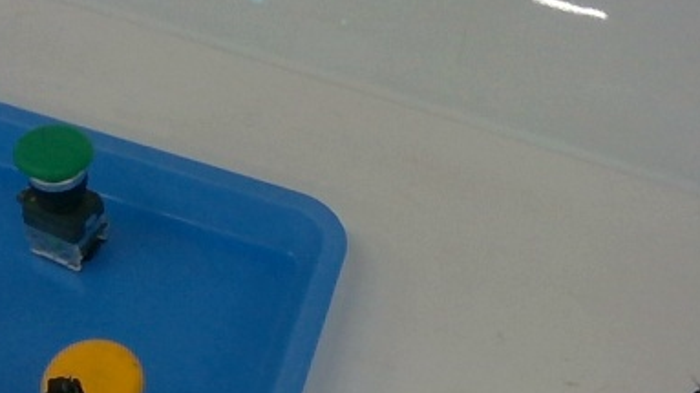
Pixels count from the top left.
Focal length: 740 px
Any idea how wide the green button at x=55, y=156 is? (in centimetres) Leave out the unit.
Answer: 3.7
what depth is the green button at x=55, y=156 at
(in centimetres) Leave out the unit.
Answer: 35.2
